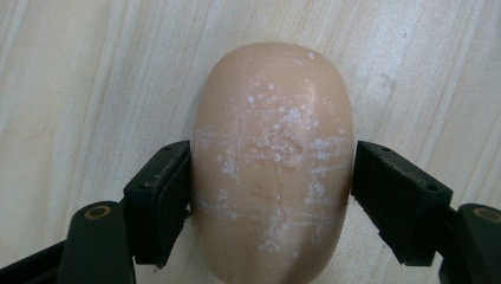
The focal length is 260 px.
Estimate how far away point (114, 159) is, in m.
0.111
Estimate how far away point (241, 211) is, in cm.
7.3
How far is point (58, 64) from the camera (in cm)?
10.9
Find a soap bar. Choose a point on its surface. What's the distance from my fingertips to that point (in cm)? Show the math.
Where the fingertips would meet: pixel (273, 156), depth ≈ 11.2 cm
Soap bar: pixel (272, 154), depth ≈ 7.2 cm
Forward = object depth − fingertip depth = 7.2 − 11.2 = -4.0 cm
Right of the fingertips ≈ -0.4 cm
Down from the fingertips ≈ -0.3 cm
Total distance = √(forward² + right² + down²) = √((-4.0)² + (-0.4)² + (-0.3)²) = 4.0 cm
